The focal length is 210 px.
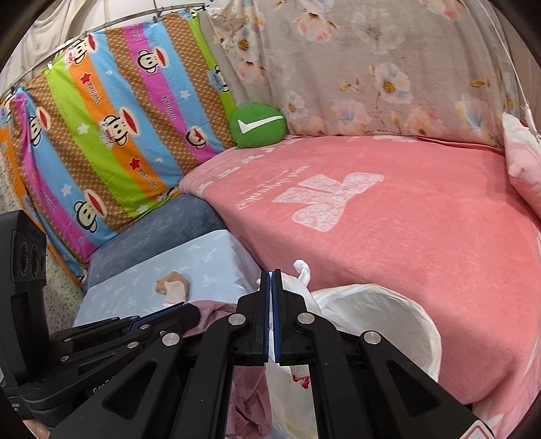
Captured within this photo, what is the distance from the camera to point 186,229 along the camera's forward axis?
82.4 centimetres

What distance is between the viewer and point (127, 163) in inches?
34.32

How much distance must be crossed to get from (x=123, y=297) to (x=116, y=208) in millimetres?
648

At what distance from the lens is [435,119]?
1.737ft

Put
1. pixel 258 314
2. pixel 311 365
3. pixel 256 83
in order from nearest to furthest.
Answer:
pixel 311 365 < pixel 258 314 < pixel 256 83

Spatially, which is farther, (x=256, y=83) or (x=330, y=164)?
(x=256, y=83)

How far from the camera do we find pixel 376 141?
735mm

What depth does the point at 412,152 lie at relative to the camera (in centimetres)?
55.6

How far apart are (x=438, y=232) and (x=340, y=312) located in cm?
23.0

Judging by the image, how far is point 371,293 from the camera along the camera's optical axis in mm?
287

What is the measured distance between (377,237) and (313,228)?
5.12 inches

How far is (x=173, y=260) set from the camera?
55.7 centimetres

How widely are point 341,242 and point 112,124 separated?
112.0 cm

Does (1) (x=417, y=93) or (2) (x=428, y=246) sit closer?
(2) (x=428, y=246)

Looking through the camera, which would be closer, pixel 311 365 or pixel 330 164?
pixel 311 365

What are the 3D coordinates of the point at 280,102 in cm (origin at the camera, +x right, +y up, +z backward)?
(5.7, 69.7, -111.2)

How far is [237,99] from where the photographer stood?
1.203m

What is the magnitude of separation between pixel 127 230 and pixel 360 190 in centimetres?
110.5

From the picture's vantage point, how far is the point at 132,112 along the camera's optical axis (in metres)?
0.801

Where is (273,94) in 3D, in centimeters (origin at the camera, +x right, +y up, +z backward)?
(1.6, 75.5, -110.6)

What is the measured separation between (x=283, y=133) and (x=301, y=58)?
0.505m

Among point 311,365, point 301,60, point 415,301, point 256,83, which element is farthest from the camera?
point 256,83

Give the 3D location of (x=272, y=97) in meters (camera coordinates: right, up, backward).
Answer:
(0.010, 0.753, -1.138)
